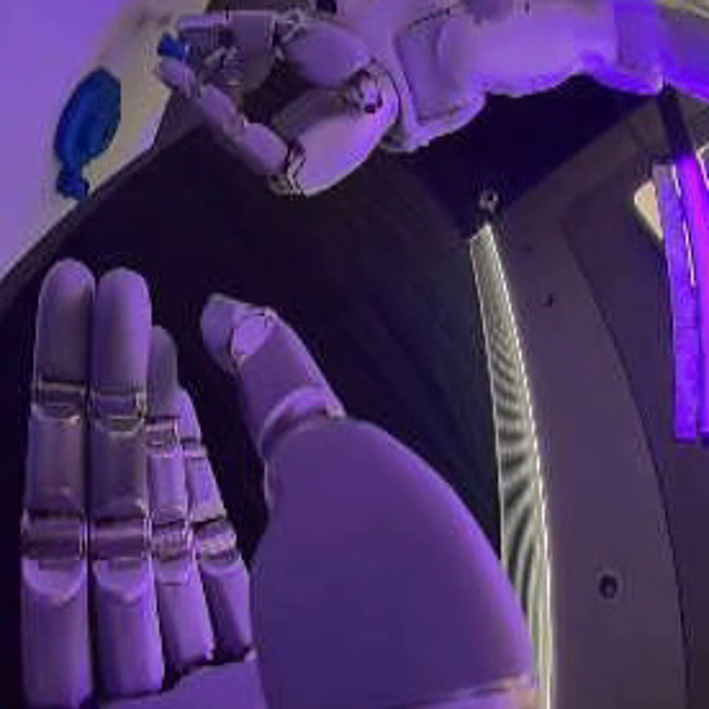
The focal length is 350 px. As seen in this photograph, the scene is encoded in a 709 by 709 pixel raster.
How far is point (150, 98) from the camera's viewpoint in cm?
26.2

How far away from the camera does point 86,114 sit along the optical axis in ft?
0.538

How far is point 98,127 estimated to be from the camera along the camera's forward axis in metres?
0.180

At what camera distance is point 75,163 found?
0.178m

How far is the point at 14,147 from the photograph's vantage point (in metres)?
0.120
